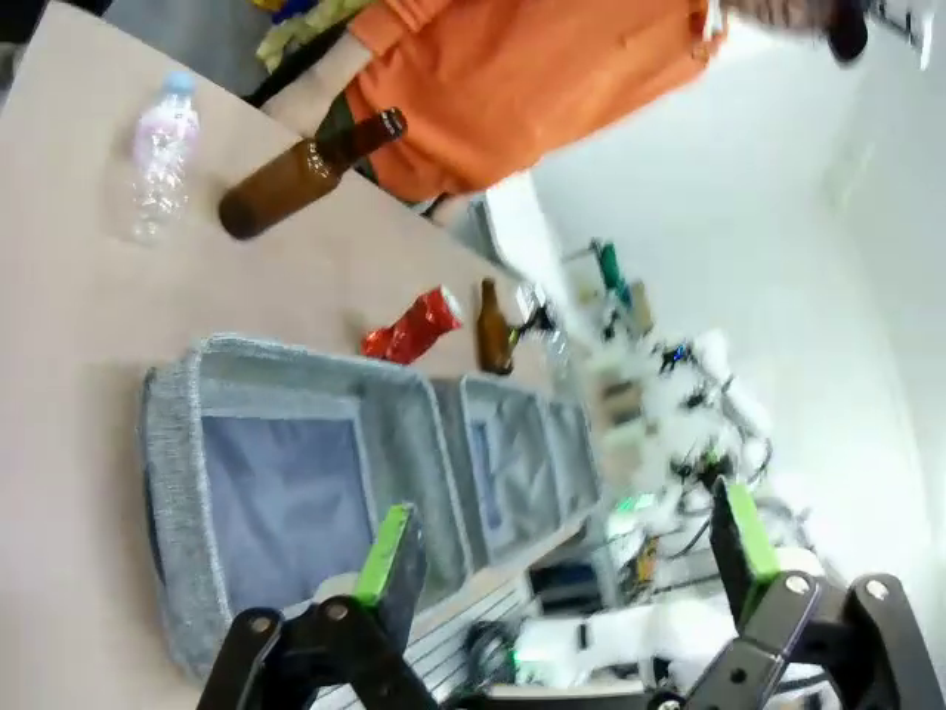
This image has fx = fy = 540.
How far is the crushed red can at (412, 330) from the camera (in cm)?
57.9
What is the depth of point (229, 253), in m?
0.450
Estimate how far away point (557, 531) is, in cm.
75.1
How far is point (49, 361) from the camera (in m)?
0.267
